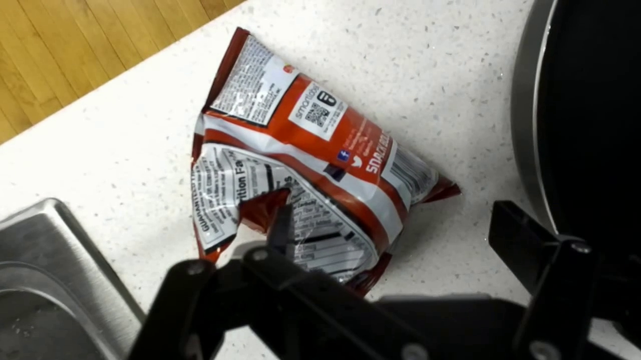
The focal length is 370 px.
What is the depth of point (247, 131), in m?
0.18
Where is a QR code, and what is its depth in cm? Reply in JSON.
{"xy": [317, 115], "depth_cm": 18.5}
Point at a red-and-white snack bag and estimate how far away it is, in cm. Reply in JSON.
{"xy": [290, 149], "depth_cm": 17.6}
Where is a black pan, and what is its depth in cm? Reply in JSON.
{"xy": [577, 66], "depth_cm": 20.1}
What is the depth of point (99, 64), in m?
1.10
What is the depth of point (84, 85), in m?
1.12
